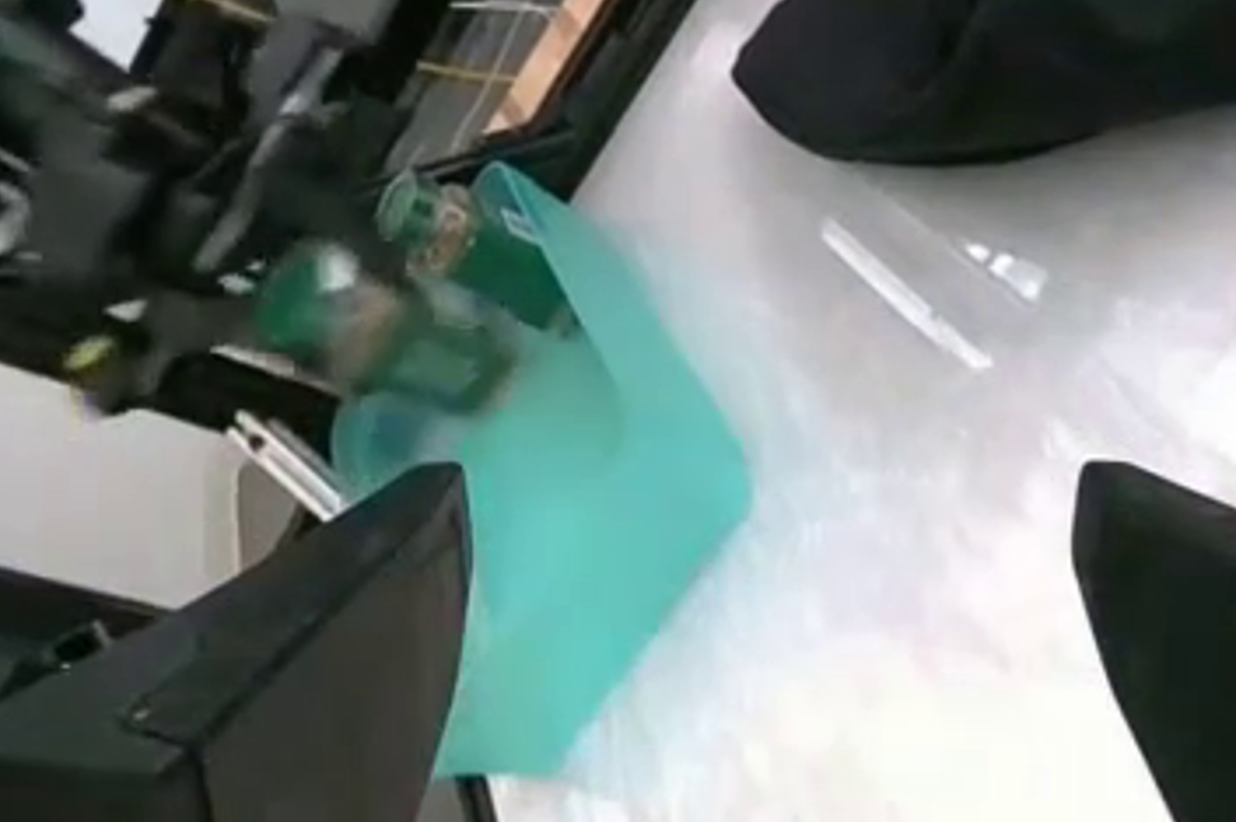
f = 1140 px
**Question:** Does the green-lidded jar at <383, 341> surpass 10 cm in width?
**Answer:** no

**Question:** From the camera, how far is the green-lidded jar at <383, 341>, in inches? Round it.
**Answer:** 18

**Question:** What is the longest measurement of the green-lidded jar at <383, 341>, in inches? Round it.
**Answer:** 4

